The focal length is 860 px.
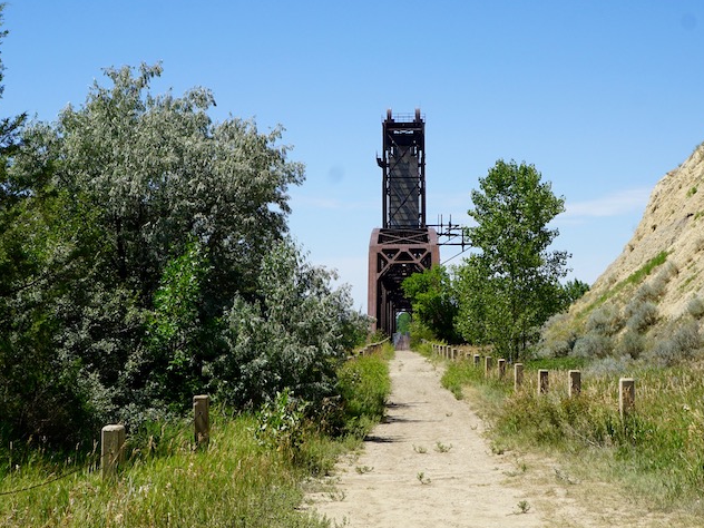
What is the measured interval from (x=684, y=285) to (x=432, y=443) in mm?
17912

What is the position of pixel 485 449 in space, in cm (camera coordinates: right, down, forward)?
(213, 297, 1377)

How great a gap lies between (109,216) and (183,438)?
6.46m

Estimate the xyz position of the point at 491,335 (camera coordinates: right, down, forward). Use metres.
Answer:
(4.51, 2.32, 27.61)

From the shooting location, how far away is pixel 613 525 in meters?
7.88

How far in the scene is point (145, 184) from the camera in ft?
53.4

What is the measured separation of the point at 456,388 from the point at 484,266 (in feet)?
13.6

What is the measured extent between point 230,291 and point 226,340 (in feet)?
6.76

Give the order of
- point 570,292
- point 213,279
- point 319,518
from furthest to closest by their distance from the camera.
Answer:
1. point 570,292
2. point 213,279
3. point 319,518

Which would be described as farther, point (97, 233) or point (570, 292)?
point (570, 292)

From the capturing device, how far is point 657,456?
10228 millimetres

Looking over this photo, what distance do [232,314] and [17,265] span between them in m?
3.65

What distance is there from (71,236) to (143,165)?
2.00m

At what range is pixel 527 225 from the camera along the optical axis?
26.5 meters

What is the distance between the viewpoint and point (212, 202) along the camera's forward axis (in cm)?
1690

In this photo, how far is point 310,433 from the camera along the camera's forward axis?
13.8 metres

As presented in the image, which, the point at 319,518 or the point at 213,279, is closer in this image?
the point at 319,518

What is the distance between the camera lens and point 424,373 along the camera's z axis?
3563cm

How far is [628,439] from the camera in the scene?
37.6 feet

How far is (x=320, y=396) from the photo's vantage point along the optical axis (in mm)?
15189

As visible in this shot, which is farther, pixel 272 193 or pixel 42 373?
pixel 272 193

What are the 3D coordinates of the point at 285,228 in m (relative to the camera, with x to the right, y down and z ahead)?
(-1.39, -0.74, 18.33)

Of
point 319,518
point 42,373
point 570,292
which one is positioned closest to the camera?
point 319,518
